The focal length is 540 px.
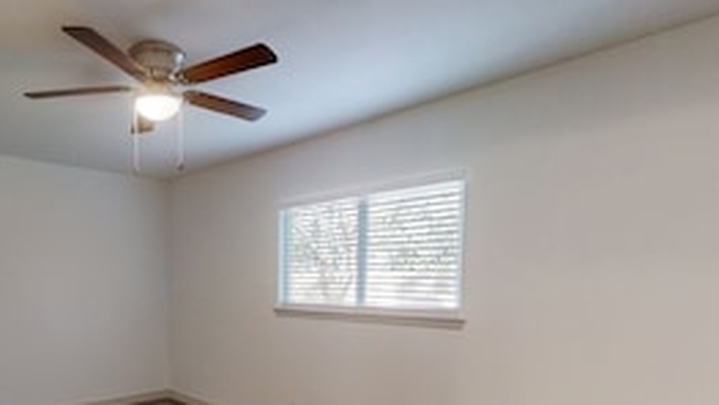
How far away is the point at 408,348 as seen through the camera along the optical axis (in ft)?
11.5

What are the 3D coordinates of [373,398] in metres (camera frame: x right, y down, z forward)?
(0.05, 1.36, 3.61)

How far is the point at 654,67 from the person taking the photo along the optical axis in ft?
9.64

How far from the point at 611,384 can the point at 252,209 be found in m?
2.80

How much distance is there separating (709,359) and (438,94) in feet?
6.00

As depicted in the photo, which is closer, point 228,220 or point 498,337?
point 498,337

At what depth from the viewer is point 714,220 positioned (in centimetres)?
271

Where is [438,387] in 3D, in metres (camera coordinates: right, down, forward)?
(0.42, 1.15, 3.34)

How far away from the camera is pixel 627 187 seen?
293 centimetres

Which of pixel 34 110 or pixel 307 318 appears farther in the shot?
pixel 307 318

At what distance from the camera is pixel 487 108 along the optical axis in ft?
11.1

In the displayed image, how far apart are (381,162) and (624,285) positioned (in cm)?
156

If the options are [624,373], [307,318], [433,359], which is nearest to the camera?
[624,373]

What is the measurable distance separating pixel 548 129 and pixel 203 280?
3078 millimetres

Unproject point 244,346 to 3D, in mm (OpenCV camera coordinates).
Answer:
(-1040, 1281, 4466)

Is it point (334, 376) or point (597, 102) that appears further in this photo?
point (334, 376)

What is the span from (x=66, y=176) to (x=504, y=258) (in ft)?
11.9

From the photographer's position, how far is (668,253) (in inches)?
110

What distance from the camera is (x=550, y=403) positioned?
9.75ft

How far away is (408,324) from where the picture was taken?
354cm

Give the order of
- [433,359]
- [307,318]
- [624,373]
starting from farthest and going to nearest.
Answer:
[307,318]
[433,359]
[624,373]

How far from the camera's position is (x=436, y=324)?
3409 millimetres

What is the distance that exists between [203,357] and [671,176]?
3.70 meters
